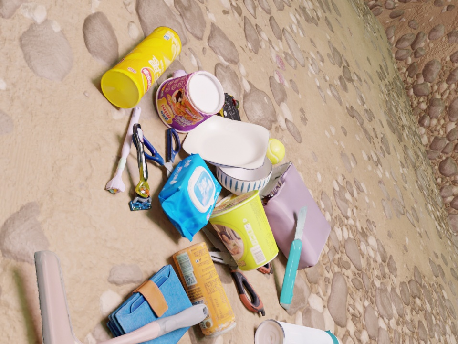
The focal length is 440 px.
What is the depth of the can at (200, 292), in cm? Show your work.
Opposite edges: (187, 247), (223, 333)
Actual size parallel to the image plane ≈ 15.3 cm
Apparent size = sqrt((223 - 187)^2 + (333 - 247)^2) = 93 px
Distance from the camera = focal length * actual size / apparent size = 440 * 15.3 / 93 = 72.4 cm
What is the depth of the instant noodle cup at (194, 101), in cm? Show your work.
Opposite edges: (155, 100), (224, 100)
Actual size parallel to the image plane ≈ 13.2 cm
Apparent size = 224 - 155 = 69 px
Distance from the camera = focal length * actual size / apparent size = 440 * 13.2 / 69 = 84.2 cm
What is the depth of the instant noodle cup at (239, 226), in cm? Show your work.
Opposite edges: (229, 195), (255, 269)
Actual size parallel to the image plane ≈ 14.4 cm
Apparent size = sqrt((255 - 229)^2 + (269 - 195)^2) = 78 px
Distance from the camera = focal length * actual size / apparent size = 440 * 14.4 / 78 = 81.2 cm
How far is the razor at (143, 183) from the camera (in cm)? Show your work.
Opposite edges: (139, 123), (139, 210)
Actual size parallel to the image plane ≈ 14.1 cm
Apparent size = 210 - 123 = 87 px
Distance from the camera = focal length * actual size / apparent size = 440 * 14.1 / 87 = 71.3 cm
